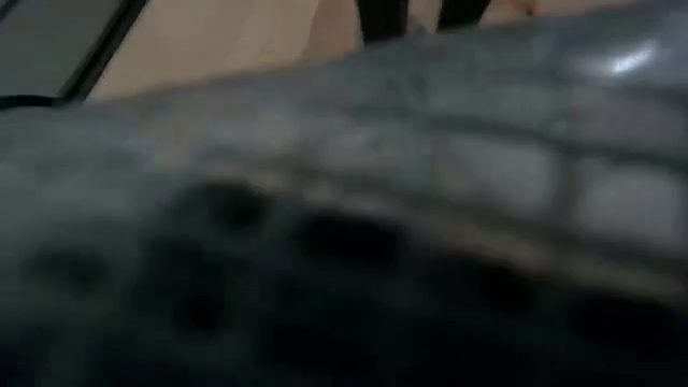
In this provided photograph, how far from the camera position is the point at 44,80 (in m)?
0.208

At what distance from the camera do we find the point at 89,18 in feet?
0.759

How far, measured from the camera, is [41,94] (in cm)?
20.2

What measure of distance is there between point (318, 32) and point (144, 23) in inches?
4.67

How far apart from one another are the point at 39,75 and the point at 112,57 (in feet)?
0.145

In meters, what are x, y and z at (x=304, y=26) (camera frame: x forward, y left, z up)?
(0.210, 0.026, 0.102)

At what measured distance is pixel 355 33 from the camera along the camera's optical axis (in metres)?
0.203

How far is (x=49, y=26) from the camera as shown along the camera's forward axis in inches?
9.13

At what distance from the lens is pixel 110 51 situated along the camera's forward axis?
0.712 feet

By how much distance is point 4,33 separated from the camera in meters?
0.231

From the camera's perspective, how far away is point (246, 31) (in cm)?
21.3

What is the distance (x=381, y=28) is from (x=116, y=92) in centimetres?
16.5

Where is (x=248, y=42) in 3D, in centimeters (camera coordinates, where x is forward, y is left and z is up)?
(20.8, 5.9, 9.1)

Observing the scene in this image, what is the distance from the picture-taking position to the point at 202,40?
0.213 meters

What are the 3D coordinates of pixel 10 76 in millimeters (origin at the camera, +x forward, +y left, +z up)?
(212, 206, 72)
